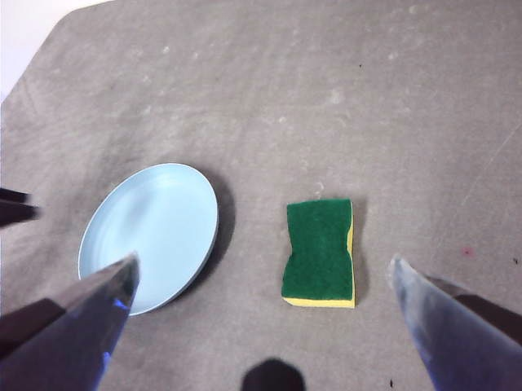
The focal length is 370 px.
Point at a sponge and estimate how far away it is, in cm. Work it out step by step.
Location: (320, 252)
Edges: (318, 199), (318, 306)
Apparent span = 306 - 199 = 107 px
Actual span ≈ 10.3 cm
Distance = focal length × actual span / apparent span = 370 × 10.3 / 107 = 35.6 cm
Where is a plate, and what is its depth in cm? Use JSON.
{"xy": [150, 236], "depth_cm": 46.6}
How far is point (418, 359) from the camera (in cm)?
30.7
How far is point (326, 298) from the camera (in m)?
0.328
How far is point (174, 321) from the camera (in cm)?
40.7
